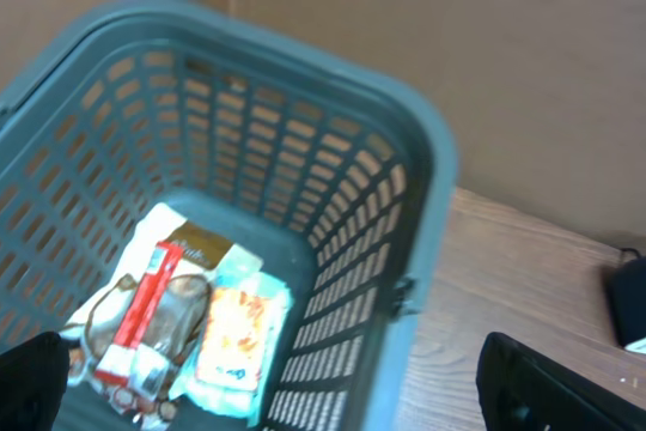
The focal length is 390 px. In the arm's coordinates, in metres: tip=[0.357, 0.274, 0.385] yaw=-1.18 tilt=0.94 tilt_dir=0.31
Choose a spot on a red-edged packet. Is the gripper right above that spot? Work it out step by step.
Red-edged packet: pixel (114, 366)
Spot straight below the gripper: (226, 399)
Error right in the picture ~ -0.110 m
Error up in the picture ~ 0.029 m
Picture right, in the arm's axes = (cos(yaw), sin(yaw)) = (cos(-1.18), sin(-1.18)) = (0.381, -0.925)
Picture up, in the arm's axes = (-sin(yaw), cos(yaw)) = (0.925, 0.381)
Move = error right * picture right + error up * picture up = -0.110 * (0.381, -0.925) + 0.029 * (0.925, 0.381) = (-0.015, 0.113) m
New position = tip + move = (0.357, 0.274) + (-0.015, 0.113) = (0.342, 0.387) m
Length of the move = sqrt((-0.015)**2 + 0.113**2) = 0.114 m
Lined up (within 0.02 m)? 0.114 >= 0.02, so no
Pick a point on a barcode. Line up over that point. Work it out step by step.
Barcode: pixel (157, 259)
Spot straight below the gripper: (226, 399)
Error right in the picture ~ -0.086 m
Error up in the picture ~ 0.149 m
Picture right, in the arm's axes = (cos(yaw), sin(yaw)) = (cos(-1.18), sin(-1.18)) = (0.381, -0.925)
Picture up, in the arm's axes = (-sin(yaw), cos(yaw)) = (0.925, 0.381)
Move = error right * picture right + error up * picture up = -0.086 * (0.381, -0.925) + 0.149 * (0.925, 0.381) = (0.105, 0.136) m
New position = tip + move = (0.357, 0.274) + (0.105, 0.136) = (0.462, 0.410) m
Length of the move = sqrt(0.105**2 + 0.136**2) = 0.172 m
Lined up to begin with (within 0.02 m)? 0.172 >= 0.02, so no
